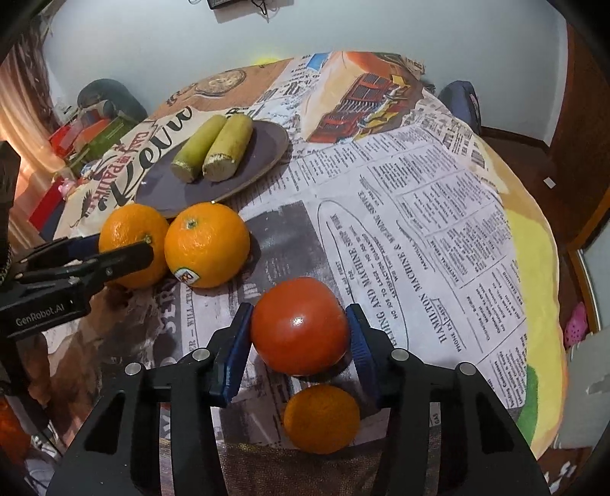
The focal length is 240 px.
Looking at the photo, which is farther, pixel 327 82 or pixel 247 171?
pixel 327 82

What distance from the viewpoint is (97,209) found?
0.868 feet

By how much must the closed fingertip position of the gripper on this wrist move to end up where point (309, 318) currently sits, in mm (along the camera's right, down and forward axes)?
(3, -11, -38)

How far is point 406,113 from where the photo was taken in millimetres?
248

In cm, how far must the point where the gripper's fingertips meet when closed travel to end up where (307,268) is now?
3.8

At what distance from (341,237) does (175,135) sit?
38.4cm

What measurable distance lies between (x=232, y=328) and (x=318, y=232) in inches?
4.00

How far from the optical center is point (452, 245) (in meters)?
0.142

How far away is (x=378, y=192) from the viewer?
0.182 m

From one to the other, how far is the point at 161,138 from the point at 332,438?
47.9cm

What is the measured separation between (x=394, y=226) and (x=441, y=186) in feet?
0.229

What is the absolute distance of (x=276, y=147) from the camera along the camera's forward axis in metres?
0.229

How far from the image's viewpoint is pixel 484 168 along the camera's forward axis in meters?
0.177

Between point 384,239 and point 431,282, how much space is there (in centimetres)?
4.5

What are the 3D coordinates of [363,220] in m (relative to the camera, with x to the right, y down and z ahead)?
(0.049, -0.024, 0.169)

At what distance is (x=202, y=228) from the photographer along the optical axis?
0.459 ft

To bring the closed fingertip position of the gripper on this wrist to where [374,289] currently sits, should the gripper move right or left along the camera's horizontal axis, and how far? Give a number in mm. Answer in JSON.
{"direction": "right", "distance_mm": 46}

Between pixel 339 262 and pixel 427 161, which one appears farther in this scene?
pixel 427 161

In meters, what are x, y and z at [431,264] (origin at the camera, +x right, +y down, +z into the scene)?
(0.088, 0.008, 0.138)

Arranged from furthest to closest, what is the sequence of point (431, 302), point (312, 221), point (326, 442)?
point (312, 221) → point (431, 302) → point (326, 442)

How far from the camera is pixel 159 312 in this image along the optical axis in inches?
5.89

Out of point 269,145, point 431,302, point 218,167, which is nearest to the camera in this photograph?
point 431,302

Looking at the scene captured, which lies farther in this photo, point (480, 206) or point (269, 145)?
point (269, 145)

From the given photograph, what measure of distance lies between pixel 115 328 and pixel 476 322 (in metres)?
0.261

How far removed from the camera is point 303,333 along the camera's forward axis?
0.089m

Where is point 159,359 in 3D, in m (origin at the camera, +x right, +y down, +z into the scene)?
(-0.095, 0.073, 0.129)

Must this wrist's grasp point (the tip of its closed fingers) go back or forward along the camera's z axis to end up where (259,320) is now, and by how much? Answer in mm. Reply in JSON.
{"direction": "back", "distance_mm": 29}
